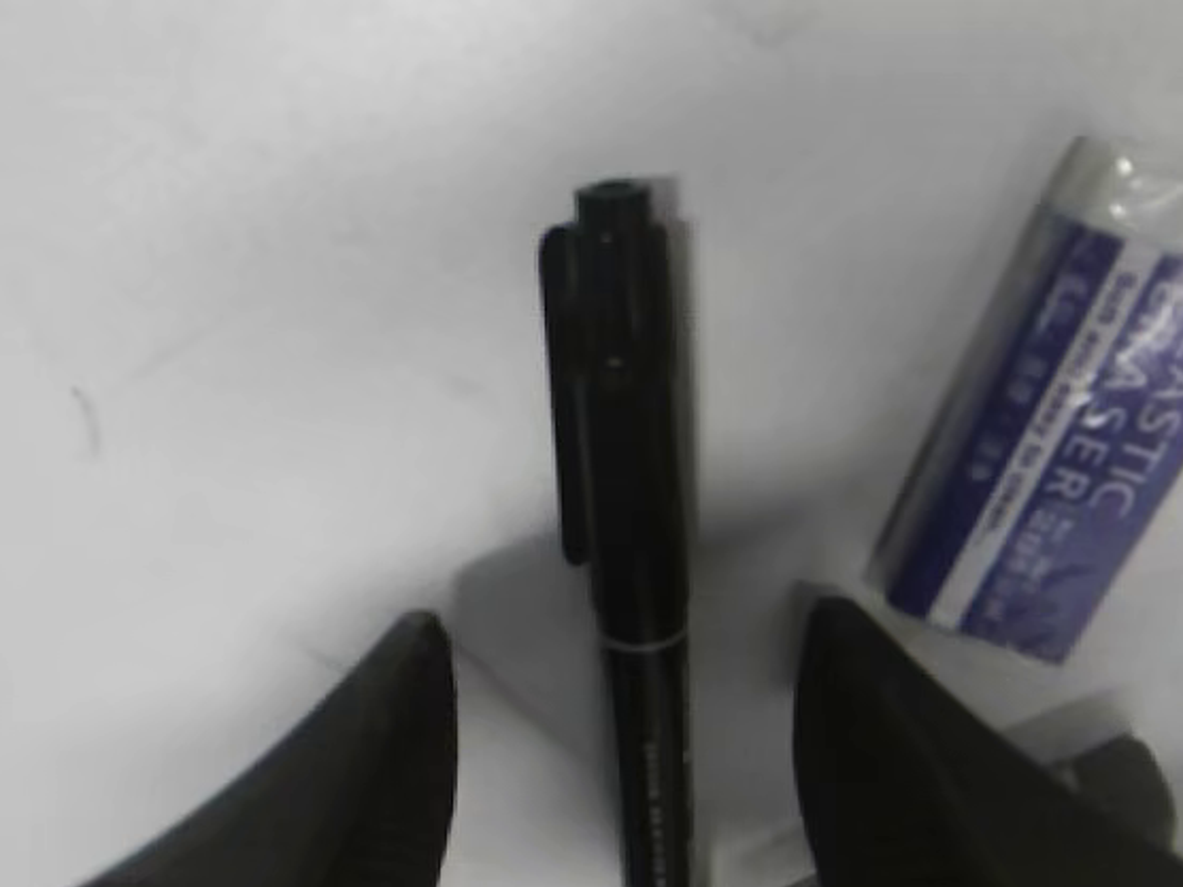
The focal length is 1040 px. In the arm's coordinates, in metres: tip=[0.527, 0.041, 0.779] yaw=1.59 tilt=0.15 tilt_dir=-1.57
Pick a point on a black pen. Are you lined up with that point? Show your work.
Black pen: pixel (628, 426)
Going straight down, the gripper lands at: (627, 691)
Error right in the picture ≈ 0.002 m
Error up in the picture ≈ 0.035 m
Picture right, in the arm's axes = (cos(yaw), sin(yaw)) = (cos(1.59), sin(1.59)) = (-0.019, 1.000)
Picture up, in the arm's axes = (-sin(yaw), cos(yaw)) = (-1.000, -0.019)
Move = error right * picture right + error up * picture up = 0.002 * (-0.019, 1.000) + 0.035 * (-1.000, -0.019) = (-0.035, 0.001) m
New position = tip + move = (0.527, 0.041) + (-0.035, 0.001) = (0.492, 0.042) m
Distance to move = sqrt((-0.035)^2 + 0.001^2) = 0.035 m
Lined up (within 0.02 m)? 0.035 >= 0.02, so no
